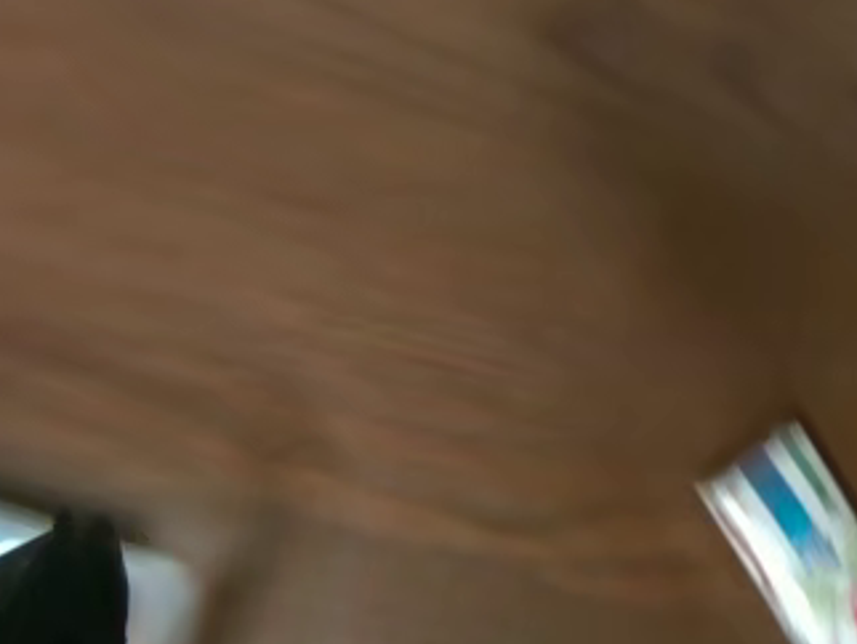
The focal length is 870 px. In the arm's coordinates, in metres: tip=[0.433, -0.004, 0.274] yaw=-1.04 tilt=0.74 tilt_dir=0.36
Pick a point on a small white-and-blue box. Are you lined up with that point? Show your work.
Small white-and-blue box: at (823, 584)
Where the gripper would land if lowered vertically: (445, 551)
Gap right in the picture ≈ 0.167 m
Gap up in the picture ≈ -0.012 m
Picture right, in the arm's axes = (cos(yaw), sin(yaw)) = (cos(-1.04), sin(-1.04)) = (0.506, -0.862)
Picture up, in the arm's axes = (-sin(yaw), cos(yaw)) = (0.862, 0.506)
Move = gap right × picture right + gap up × picture up = 0.167 × (0.506, -0.862) + (-0.012) × (0.862, 0.506) = (0.074, -0.150) m
New position = tip + move = (0.433, -0.004) + (0.074, -0.150) = (0.507, -0.154) m
Length of the move = √(0.074² + (-0.150)²) = 0.167 m
Lined up (within 0.02 m)? 0.167 ≥ 0.02, so no
